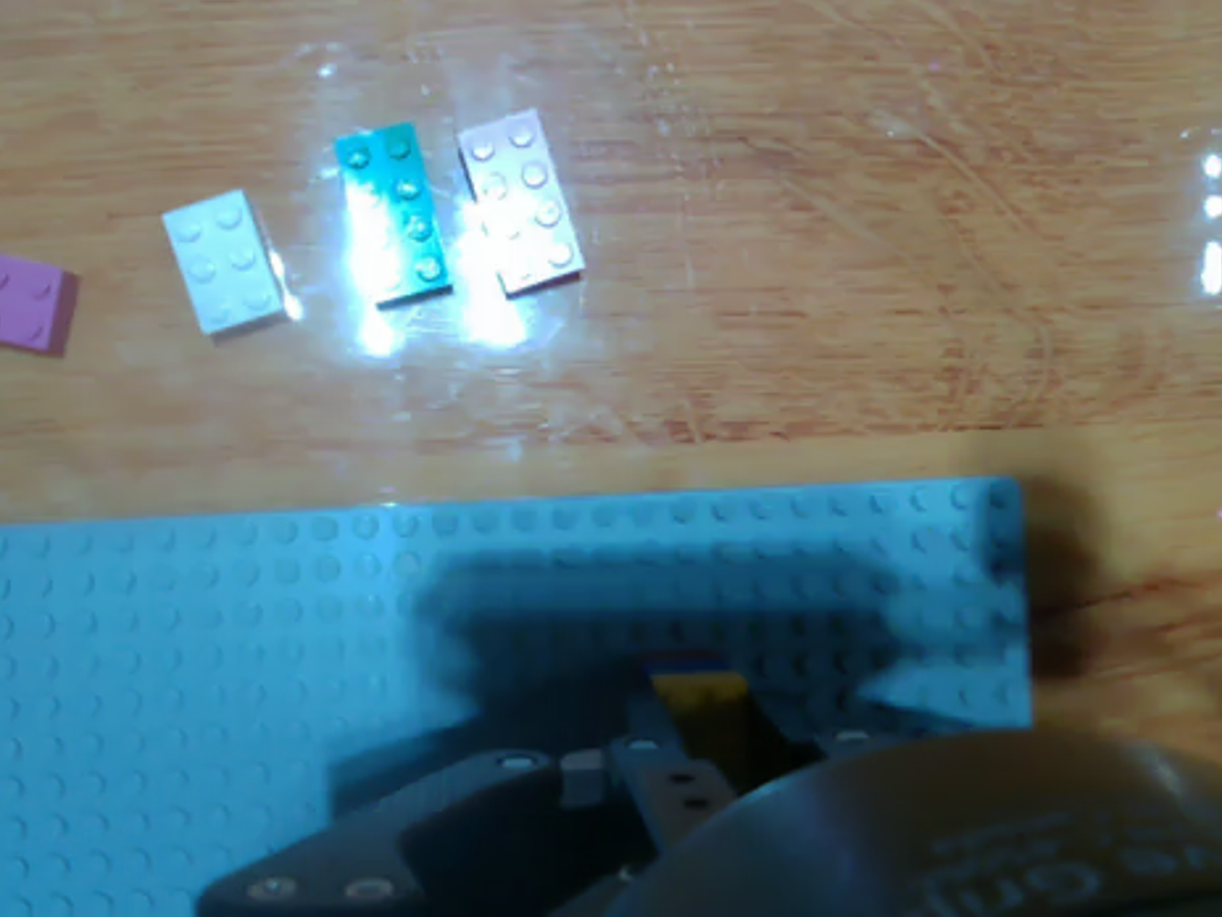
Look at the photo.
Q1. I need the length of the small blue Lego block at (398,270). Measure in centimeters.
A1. 3.2 centimeters

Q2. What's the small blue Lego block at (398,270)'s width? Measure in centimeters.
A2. 1.6 centimeters

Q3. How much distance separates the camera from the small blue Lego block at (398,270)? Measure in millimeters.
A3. 231 millimeters

